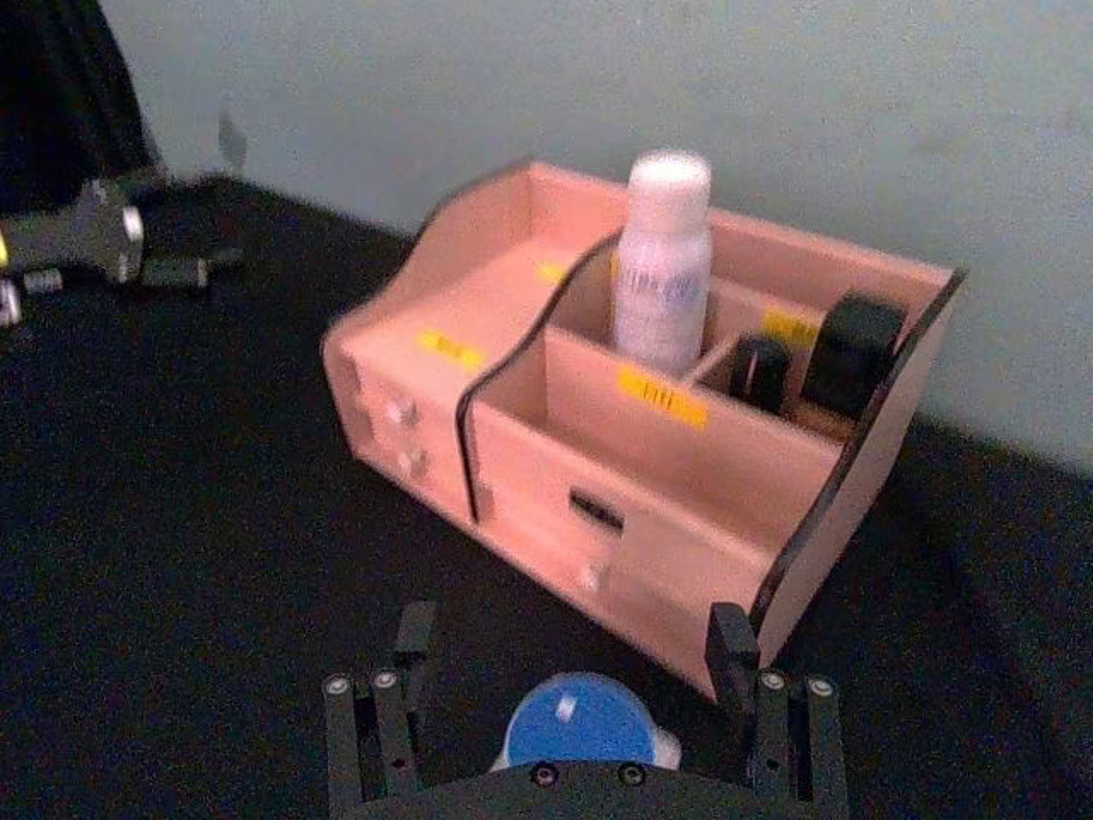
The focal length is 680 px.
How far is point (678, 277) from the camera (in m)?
0.301
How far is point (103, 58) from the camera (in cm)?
86.1
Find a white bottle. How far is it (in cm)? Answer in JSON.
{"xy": [661, 277], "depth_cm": 30.1}
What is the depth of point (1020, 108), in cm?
33.8
